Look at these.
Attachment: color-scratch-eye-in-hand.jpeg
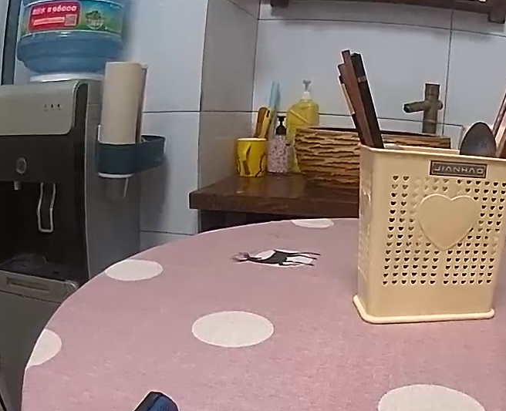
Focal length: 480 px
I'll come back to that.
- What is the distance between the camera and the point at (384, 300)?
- ~398 mm
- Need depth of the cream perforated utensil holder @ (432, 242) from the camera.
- ~384 mm
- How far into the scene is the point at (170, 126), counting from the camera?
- ~1133 mm
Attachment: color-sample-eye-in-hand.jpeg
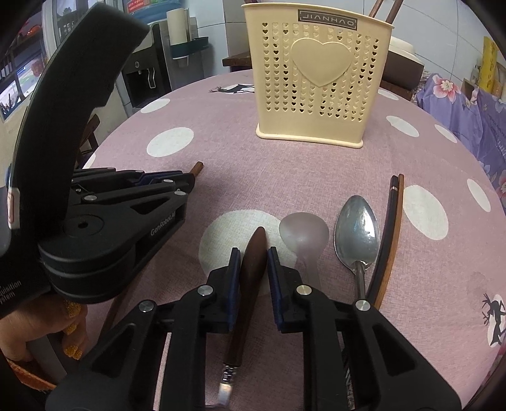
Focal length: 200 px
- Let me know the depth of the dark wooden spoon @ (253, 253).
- ~120 mm
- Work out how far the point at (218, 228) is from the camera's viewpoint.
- ~147 mm
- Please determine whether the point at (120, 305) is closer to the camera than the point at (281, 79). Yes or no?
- Yes
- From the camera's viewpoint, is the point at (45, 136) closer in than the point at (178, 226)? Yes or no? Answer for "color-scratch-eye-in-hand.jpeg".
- Yes
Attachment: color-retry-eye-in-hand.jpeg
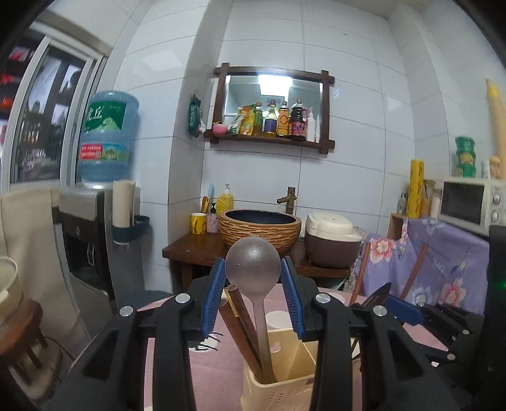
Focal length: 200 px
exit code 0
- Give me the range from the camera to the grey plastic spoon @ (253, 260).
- ~121 mm
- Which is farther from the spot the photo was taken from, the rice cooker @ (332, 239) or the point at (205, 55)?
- The point at (205, 55)
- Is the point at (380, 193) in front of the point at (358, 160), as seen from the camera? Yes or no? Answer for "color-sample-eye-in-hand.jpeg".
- Yes
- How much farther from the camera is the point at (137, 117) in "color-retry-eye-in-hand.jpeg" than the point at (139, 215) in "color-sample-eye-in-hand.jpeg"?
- 666 mm
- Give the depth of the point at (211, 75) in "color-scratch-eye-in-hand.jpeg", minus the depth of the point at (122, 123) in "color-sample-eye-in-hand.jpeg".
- 840 mm
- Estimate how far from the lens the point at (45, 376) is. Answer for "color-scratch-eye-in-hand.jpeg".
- ~313 mm
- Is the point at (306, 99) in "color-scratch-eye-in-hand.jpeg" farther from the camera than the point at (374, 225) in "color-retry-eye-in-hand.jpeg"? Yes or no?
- Yes
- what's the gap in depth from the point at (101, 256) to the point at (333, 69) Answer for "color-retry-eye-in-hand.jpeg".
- ~415 mm
